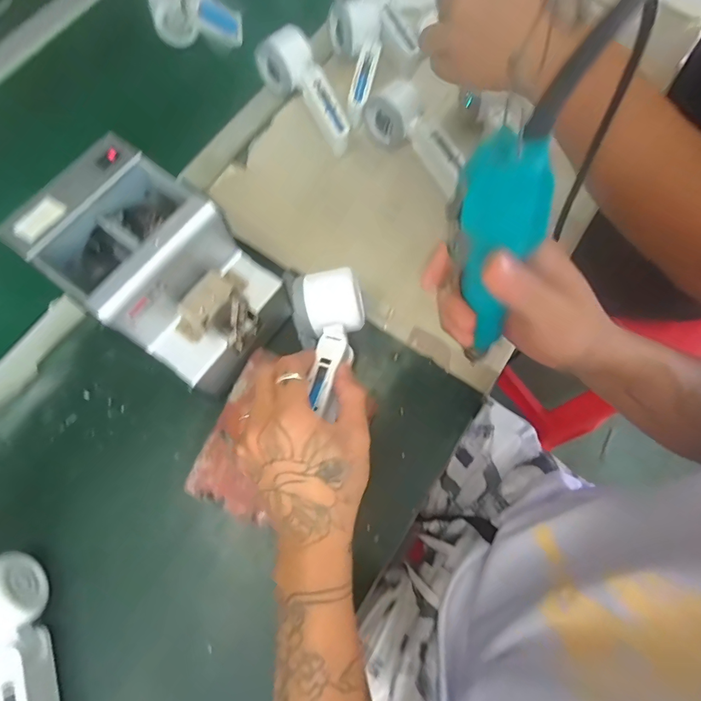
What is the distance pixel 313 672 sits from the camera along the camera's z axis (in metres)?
0.248

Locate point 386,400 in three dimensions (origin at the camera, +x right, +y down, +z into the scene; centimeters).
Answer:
(3.8, 5.3, 43.6)

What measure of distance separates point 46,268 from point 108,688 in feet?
1.184

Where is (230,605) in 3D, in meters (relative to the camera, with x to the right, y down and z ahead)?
(-0.116, 0.247, 0.397)

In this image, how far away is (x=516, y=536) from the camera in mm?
420

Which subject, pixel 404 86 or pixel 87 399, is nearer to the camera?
pixel 87 399

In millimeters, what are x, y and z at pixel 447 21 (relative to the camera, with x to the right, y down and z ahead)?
(76, -258, 320)

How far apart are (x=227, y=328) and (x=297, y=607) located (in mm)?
226

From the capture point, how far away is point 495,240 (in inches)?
8.65

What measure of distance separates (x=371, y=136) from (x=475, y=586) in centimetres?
54.7

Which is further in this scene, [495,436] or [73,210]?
[495,436]

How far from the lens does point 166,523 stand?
40.3 cm

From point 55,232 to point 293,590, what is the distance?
32.1 cm

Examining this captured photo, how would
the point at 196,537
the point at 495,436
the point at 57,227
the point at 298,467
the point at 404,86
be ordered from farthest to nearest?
the point at 495,436, the point at 404,86, the point at 196,537, the point at 57,227, the point at 298,467

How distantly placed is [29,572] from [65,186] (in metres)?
0.330

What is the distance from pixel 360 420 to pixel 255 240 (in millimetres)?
277

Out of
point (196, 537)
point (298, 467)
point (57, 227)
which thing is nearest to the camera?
point (298, 467)

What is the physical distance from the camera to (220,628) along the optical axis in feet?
1.277

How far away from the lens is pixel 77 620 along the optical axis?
0.368 m

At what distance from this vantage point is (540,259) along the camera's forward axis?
0.803 feet

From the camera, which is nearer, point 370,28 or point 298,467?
point 298,467

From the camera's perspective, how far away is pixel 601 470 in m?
0.903

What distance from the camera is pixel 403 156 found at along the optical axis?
20.02 inches
